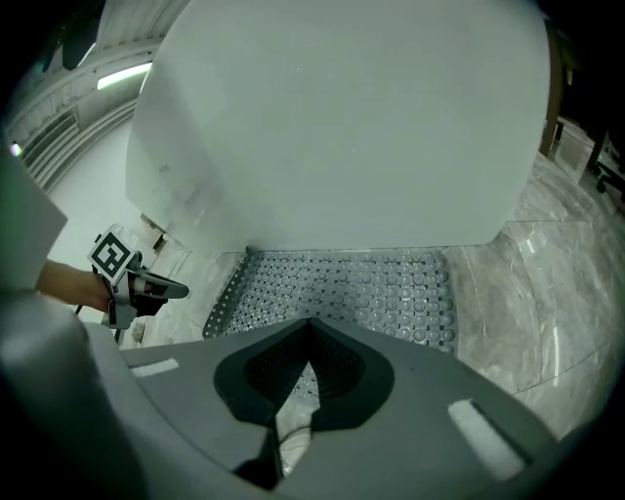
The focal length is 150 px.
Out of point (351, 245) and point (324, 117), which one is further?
point (351, 245)

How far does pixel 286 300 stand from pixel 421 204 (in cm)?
36.0

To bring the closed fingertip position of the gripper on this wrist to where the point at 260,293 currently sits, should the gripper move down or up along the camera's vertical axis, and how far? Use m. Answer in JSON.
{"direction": "down", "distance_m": 0.084}

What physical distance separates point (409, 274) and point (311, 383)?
1.001 ft

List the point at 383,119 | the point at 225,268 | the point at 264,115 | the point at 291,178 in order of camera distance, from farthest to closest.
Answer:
the point at 225,268
the point at 291,178
the point at 264,115
the point at 383,119

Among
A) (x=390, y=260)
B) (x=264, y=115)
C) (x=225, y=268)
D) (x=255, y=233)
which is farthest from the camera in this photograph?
(x=225, y=268)

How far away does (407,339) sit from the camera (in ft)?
0.697

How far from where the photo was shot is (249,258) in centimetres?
50.2

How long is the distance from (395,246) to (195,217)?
0.628 metres

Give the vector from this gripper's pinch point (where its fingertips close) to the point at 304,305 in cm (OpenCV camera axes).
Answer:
(-1.0, 8.5, 22.9)

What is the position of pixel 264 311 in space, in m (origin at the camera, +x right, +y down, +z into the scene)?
(-0.128, 0.173, 0.371)

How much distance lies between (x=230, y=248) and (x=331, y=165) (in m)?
0.558

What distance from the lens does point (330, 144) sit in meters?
0.177

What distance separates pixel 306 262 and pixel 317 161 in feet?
0.875

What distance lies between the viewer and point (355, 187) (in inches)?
8.90

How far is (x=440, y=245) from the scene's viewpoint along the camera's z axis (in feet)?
0.895

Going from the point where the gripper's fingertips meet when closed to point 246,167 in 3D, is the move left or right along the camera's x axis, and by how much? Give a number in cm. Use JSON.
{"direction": "left", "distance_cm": 11.1}

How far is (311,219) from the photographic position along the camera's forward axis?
321 millimetres

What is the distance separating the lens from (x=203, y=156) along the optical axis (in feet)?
0.737

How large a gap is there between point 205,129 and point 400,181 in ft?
1.073

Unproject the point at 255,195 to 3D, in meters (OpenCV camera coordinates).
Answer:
(-0.120, -0.110, 0.296)

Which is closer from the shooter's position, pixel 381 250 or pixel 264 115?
pixel 264 115

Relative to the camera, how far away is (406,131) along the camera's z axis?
0.134 metres

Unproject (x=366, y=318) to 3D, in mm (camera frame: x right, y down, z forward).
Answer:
(109, 142, 265)

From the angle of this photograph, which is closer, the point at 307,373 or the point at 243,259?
the point at 307,373

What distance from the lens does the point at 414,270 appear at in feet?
0.901

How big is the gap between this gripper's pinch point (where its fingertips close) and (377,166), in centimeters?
21.3
